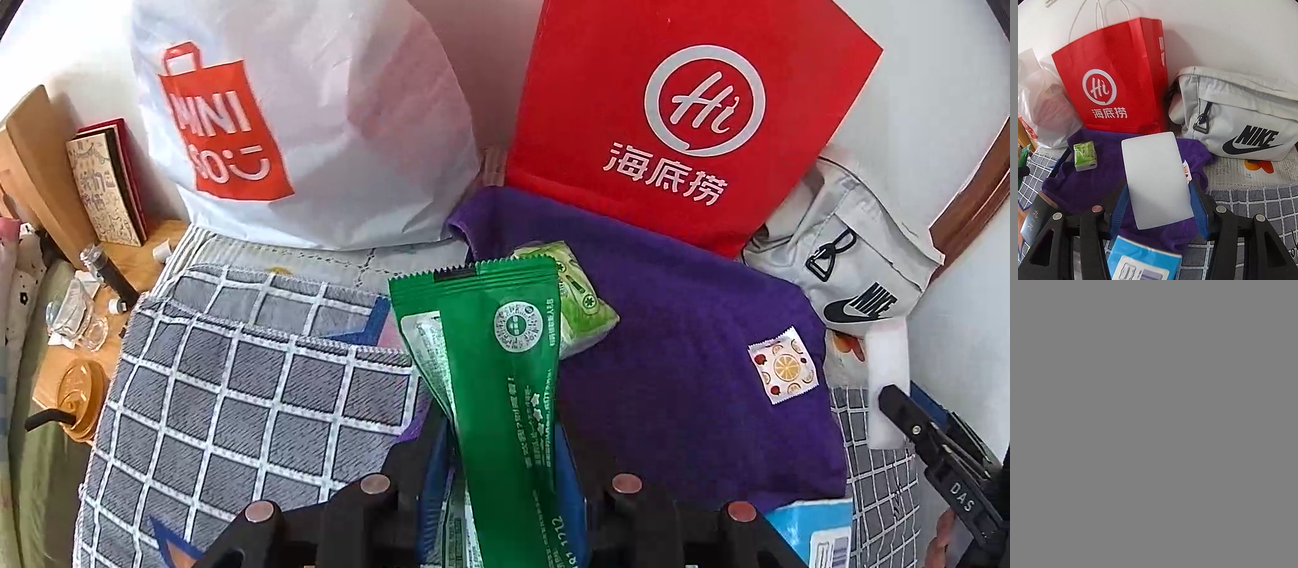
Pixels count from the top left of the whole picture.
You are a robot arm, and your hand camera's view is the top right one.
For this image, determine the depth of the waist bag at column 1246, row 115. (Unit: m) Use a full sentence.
Seen from the camera, the waist bag at column 1246, row 115 lies at a depth of 0.208 m.
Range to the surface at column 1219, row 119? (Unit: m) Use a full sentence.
The distance between the lens and the surface at column 1219, row 119 is 0.235 m.
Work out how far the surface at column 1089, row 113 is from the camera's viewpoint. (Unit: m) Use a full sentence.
The surface at column 1089, row 113 appears at a camera distance of 0.317 m.
